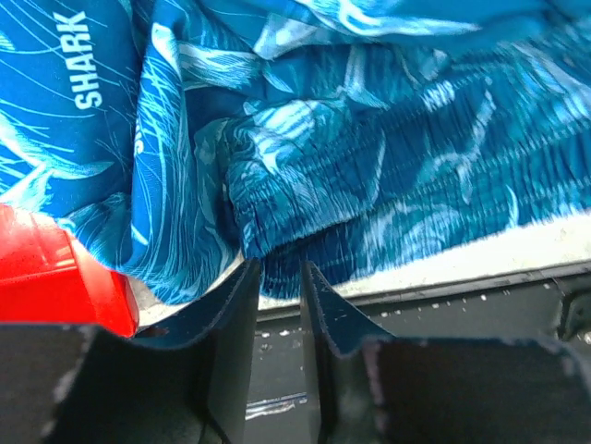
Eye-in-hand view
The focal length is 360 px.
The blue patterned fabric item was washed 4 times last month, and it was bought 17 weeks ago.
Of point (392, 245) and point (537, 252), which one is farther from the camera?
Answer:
point (537, 252)
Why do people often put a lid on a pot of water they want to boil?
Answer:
A lid traps heat, so the water boils faster.
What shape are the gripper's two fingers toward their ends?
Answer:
They taper to narrow, pointed tips.
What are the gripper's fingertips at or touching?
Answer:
The gathered edge of the blue fabric.
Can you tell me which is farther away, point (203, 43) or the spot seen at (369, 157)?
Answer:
the spot seen at (369, 157)
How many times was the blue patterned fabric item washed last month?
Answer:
It was washed 4 times last month.
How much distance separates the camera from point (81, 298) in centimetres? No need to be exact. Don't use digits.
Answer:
twenty-two centimetres
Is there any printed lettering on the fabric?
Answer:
Yes, there is white lettering printed on the fabric.
